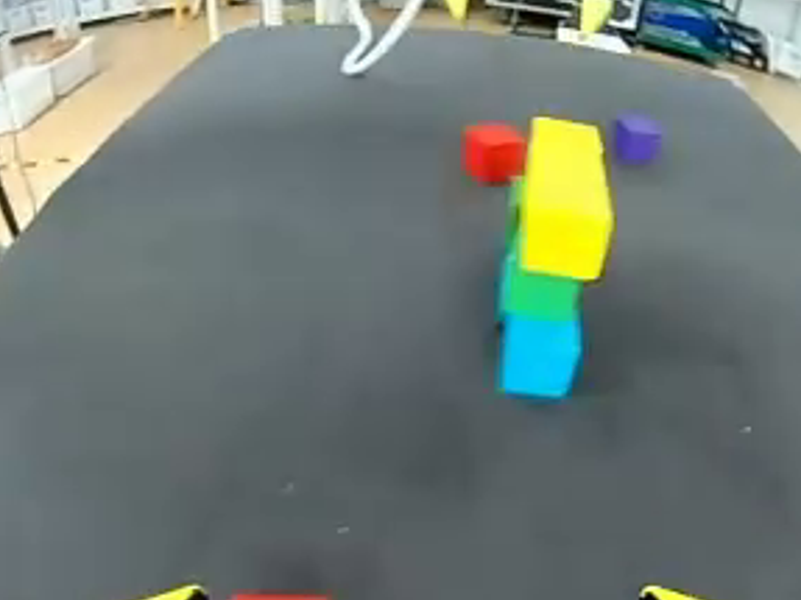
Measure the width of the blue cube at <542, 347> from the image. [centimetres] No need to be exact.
3 centimeters.
